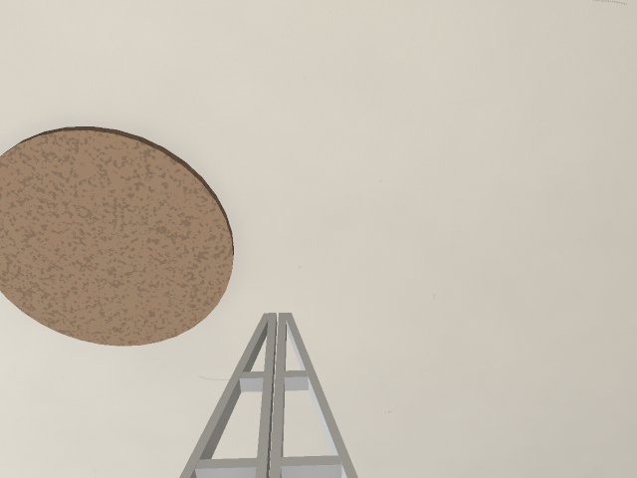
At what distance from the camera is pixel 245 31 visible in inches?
6.72

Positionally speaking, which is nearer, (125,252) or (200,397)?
(125,252)

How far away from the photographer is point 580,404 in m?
0.268

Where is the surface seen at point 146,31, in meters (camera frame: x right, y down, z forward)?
(-0.054, -0.065, 0.169)

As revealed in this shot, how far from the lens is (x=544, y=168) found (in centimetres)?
20.0

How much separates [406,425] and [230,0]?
21.0 centimetres

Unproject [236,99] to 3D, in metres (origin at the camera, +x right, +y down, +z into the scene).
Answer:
(-0.028, -0.047, 0.182)

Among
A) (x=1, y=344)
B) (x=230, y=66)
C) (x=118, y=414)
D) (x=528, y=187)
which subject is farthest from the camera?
(x=118, y=414)

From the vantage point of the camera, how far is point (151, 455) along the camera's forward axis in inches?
10.75

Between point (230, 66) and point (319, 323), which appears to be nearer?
point (230, 66)

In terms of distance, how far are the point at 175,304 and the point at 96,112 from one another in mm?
81

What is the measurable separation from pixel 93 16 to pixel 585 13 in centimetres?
15.6

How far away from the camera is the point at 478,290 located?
0.228 meters

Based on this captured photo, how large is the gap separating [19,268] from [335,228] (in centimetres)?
12.3

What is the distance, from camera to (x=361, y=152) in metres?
0.194

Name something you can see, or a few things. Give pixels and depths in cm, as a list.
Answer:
- coaster (109,237): 20.2 cm

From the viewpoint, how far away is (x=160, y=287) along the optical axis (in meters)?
0.215

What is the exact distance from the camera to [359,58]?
17.7 centimetres
